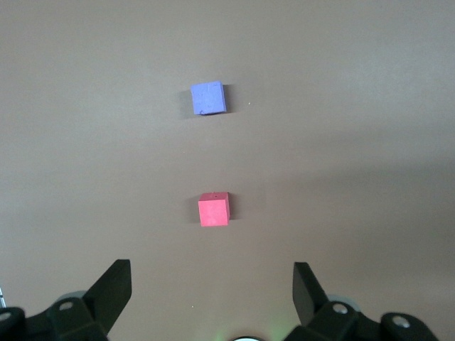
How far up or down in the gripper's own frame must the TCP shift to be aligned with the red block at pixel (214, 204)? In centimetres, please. down 4.2
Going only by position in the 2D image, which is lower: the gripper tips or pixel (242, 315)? pixel (242, 315)
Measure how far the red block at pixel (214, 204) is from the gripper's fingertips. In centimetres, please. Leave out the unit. 43.1
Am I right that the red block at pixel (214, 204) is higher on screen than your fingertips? yes
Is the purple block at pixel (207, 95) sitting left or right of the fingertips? left
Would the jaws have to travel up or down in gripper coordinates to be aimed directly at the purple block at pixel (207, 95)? up
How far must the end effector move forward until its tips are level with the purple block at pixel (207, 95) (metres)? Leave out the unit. 0.405
